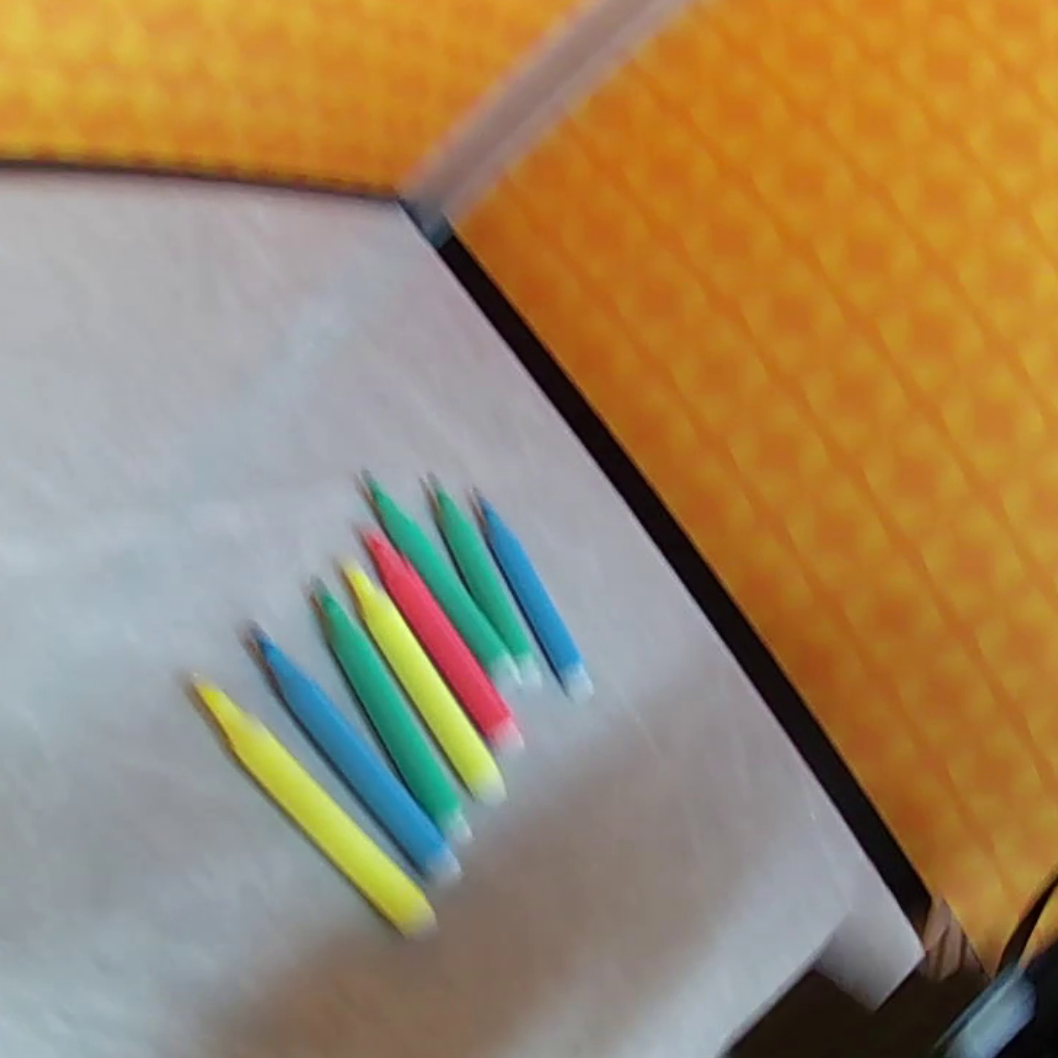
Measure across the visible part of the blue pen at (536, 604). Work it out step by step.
Actual size ≈ 12.9 cm
Edge pixels: (477, 493), (585, 696)
Apparent size = √((585 - 477)² + (696 - 493)²) = 230 px
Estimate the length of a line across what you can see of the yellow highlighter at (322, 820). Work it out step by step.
Actual size ≈ 13.0 cm
Edge pixels: (193, 685), (427, 930)
Apparent size = √((427 - 193)² + (930 - 685)²) = 339 px
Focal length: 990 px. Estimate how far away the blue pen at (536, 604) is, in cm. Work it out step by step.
Distance from the camera = focal length · actual size / apparent size = 990 · 12.9 / 230 = 55.5 cm
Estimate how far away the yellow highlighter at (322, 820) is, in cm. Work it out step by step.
Distance from the camera = focal length · actual size / apparent size = 990 · 13.0 / 339 = 38.0 cm
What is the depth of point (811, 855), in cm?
62.0
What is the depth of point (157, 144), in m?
0.518
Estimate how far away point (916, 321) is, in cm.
63.7
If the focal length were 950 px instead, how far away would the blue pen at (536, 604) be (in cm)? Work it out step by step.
Distance from the camera = focal length · actual size / apparent size = 950 · 12.9 / 230 = 53.3 cm
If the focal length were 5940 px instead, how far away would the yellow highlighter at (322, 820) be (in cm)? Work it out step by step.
Distance from the camera = focal length · actual size / apparent size = 5940 · 13.0 / 339 = 227.8 cm
